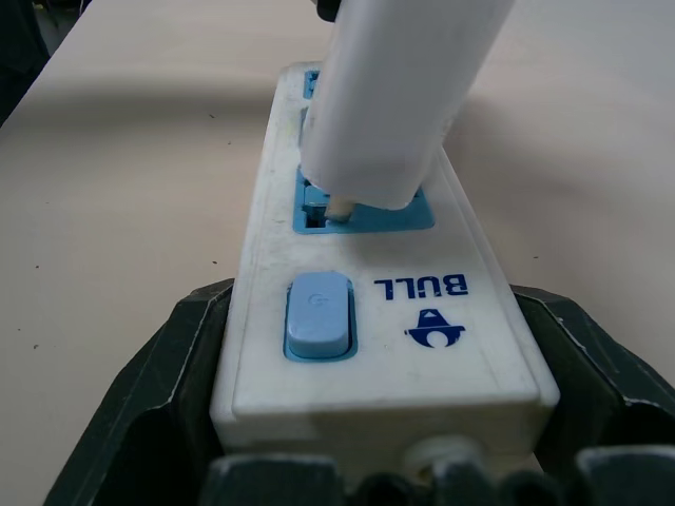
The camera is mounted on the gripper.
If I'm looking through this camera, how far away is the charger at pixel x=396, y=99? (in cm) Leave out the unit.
6.2
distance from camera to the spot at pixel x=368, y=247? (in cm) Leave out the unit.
8.7
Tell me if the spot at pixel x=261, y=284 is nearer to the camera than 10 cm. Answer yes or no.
yes
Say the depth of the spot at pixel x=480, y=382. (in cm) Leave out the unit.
6.4
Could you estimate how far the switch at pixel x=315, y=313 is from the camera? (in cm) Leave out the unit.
7.0
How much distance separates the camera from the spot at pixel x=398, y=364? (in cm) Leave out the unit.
6.7
